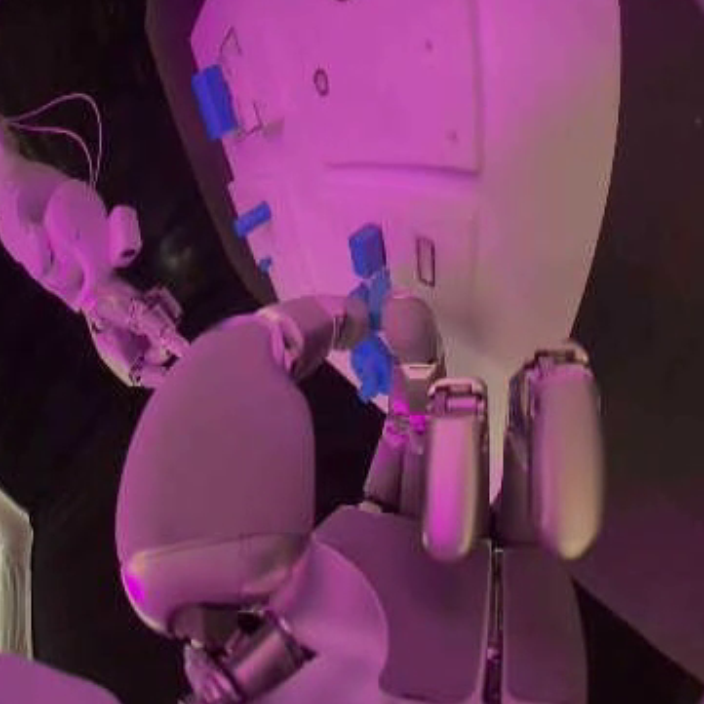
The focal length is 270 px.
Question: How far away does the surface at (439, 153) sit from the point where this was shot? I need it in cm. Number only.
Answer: 10.3

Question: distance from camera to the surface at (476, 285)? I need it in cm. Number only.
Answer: 13.1

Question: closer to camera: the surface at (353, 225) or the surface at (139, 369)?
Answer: surface at (353, 225)

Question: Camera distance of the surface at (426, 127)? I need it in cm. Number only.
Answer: 10.1

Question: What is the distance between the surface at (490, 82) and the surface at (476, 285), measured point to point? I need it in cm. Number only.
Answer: 8.0

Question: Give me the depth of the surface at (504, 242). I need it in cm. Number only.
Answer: 10.7

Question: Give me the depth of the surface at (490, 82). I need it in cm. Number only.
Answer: 7.5

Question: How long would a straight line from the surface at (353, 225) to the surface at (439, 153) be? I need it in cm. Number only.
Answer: 8.6

